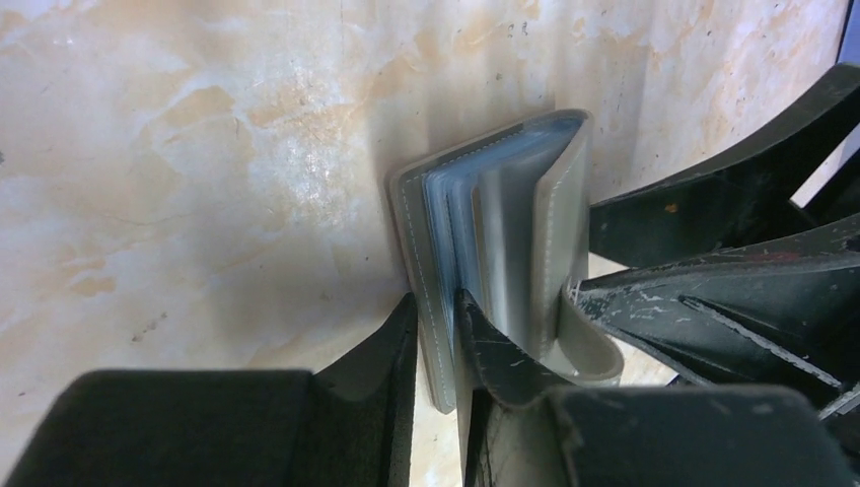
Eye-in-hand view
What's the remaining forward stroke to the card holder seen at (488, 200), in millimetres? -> 16 mm
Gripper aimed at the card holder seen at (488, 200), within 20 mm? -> no
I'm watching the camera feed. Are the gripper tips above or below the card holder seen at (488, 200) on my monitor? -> below
